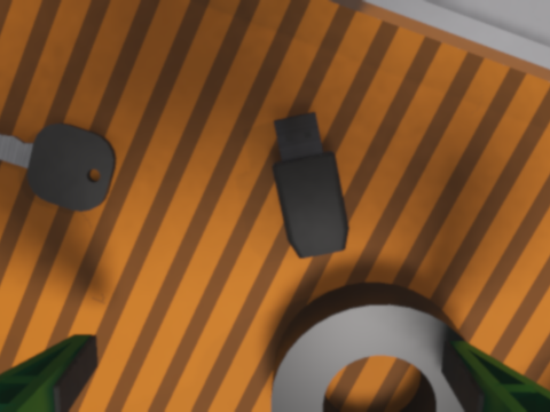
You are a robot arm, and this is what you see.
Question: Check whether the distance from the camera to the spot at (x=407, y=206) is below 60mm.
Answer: Nope

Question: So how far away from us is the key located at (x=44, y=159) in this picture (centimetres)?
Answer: 15.4cm

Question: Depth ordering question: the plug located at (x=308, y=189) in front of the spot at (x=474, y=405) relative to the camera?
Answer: Nope

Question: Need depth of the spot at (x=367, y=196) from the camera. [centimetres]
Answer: 15.6cm

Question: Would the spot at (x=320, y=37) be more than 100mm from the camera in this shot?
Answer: Yep

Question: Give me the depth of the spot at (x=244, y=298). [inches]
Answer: 6.4in

